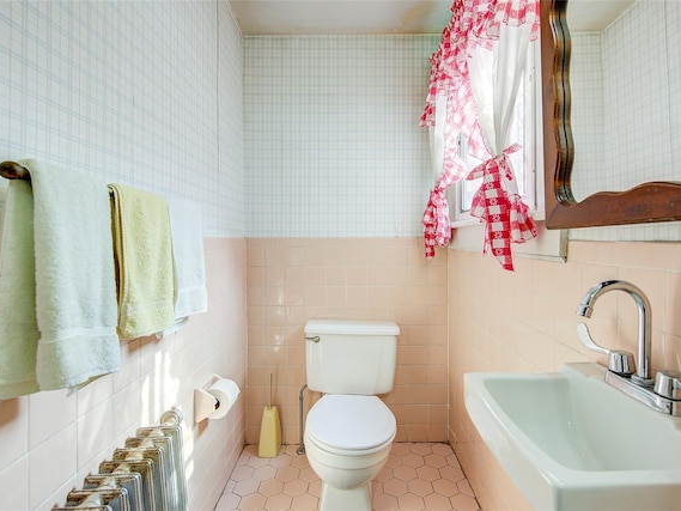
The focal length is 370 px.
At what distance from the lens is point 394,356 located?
201 centimetres

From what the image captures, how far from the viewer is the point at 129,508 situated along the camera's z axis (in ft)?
2.82

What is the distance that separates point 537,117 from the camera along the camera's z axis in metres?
1.18

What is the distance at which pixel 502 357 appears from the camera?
4.83 feet

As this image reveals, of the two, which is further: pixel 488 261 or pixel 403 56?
pixel 403 56

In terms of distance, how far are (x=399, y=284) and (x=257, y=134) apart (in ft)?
3.99

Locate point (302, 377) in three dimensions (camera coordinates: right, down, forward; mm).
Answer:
(-224, 721, 2213)

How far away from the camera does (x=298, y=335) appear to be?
2216 millimetres

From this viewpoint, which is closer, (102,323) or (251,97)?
(102,323)

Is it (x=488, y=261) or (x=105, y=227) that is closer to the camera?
(x=105, y=227)

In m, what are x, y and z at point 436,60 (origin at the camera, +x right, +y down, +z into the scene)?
(0.51, -1.04, 1.98)

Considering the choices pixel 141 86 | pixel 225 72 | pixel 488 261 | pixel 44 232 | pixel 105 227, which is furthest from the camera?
pixel 225 72

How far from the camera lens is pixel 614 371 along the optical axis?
79 cm

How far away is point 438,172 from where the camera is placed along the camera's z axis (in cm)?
195

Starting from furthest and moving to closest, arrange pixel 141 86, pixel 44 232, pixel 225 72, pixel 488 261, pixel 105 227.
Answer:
pixel 225 72 → pixel 488 261 → pixel 141 86 → pixel 105 227 → pixel 44 232

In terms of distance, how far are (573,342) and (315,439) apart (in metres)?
1.02

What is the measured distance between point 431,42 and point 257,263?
166 centimetres

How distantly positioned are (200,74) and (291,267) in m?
1.08

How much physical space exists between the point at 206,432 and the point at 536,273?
1483 mm

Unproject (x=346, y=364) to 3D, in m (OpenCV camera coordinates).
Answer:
(0.03, 0.58, 2.00)

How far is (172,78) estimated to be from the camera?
4.61 ft

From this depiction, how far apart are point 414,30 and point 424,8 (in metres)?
0.20

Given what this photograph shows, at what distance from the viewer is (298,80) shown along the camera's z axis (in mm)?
2208
